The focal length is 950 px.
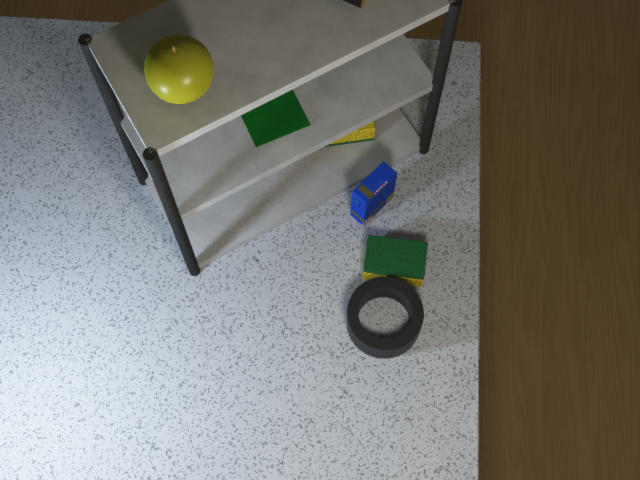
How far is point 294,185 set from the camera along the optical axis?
1.431 meters

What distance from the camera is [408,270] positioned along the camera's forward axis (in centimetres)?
135.6

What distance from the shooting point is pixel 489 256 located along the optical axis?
2.253 m

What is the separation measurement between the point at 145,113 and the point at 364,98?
0.338 metres

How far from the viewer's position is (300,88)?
1280mm

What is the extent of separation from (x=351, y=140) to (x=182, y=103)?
456 mm

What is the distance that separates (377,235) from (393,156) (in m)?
0.127

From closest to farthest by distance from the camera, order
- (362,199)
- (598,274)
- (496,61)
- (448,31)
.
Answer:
1. (448,31)
2. (362,199)
3. (598,274)
4. (496,61)

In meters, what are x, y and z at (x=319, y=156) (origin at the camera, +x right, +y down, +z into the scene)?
(-0.001, -0.128, 1.449)

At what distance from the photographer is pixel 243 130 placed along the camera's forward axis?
49.50 inches

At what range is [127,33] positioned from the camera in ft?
3.594

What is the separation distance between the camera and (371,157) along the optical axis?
1.448m

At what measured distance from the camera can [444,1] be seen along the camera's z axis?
1.110 meters

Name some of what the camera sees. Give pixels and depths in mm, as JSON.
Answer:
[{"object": "tile", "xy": [275, 119], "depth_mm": 1260}]

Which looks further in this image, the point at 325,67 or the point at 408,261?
the point at 408,261

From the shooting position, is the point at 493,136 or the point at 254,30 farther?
the point at 493,136

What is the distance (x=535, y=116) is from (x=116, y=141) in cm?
126.4

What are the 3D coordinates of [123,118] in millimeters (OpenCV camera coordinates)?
(-262, -162, 1264)
